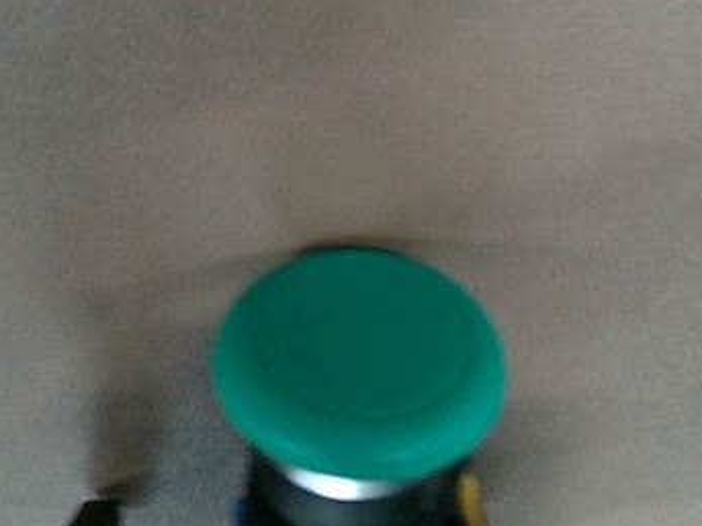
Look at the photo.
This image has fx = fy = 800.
Tell me if point x=473, y=25 is nearer to the camera than 40 mm. Return a boolean.
False

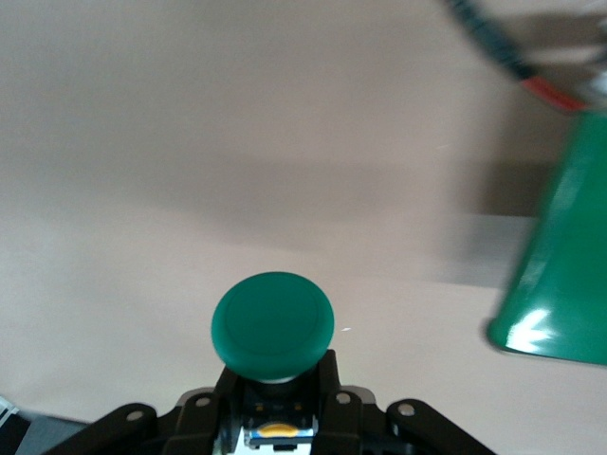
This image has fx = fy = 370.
Tell me if point x=548, y=247 is nearer to the camera than 400 mm. Return a boolean.
True

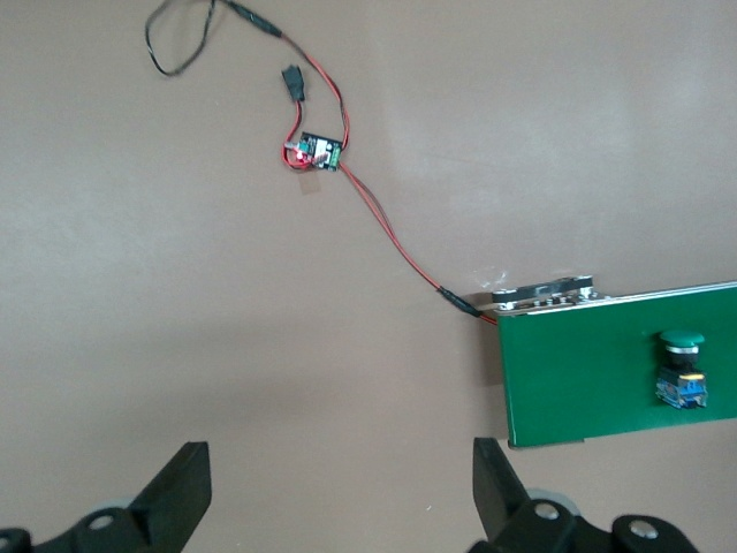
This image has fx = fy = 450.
Tell me if point x=93, y=266 is nearer to the camera than 300 mm. Return a boolean.
False

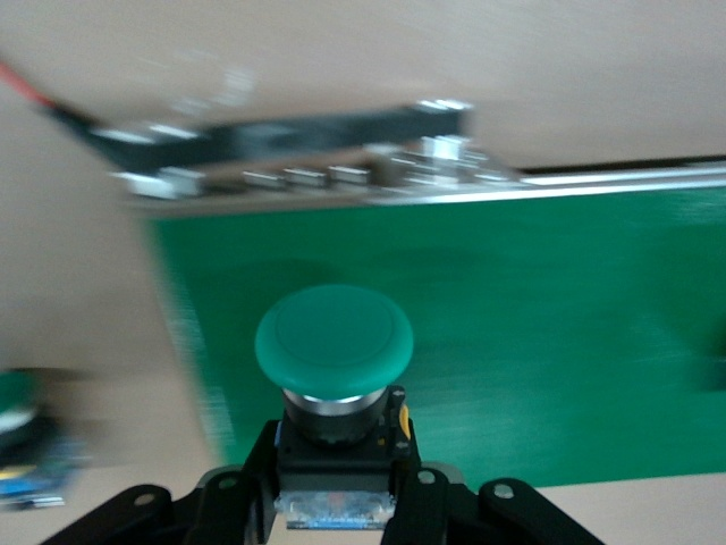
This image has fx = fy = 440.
Tell me if point x=188, y=166 is nearer to the camera than 200 mm. Return a boolean.
True

